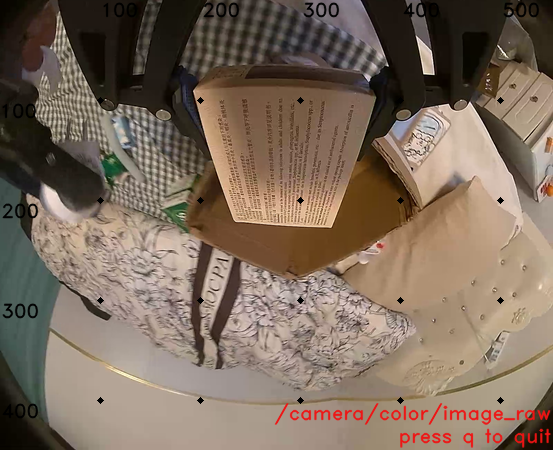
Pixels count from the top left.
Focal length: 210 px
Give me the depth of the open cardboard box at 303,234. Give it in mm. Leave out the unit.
417
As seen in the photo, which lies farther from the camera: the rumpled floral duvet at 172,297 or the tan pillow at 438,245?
rumpled floral duvet
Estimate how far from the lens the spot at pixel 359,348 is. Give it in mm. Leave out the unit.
604
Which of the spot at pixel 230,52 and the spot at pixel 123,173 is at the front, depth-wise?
spot at pixel 230,52
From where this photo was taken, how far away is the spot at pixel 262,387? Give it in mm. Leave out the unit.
1013
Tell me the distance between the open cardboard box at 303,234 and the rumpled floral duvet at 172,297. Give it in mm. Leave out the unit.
411
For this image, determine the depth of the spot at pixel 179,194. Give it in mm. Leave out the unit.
374
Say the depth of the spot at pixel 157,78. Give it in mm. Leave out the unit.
55
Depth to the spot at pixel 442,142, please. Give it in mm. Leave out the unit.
290
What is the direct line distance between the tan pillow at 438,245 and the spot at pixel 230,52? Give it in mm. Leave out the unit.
523
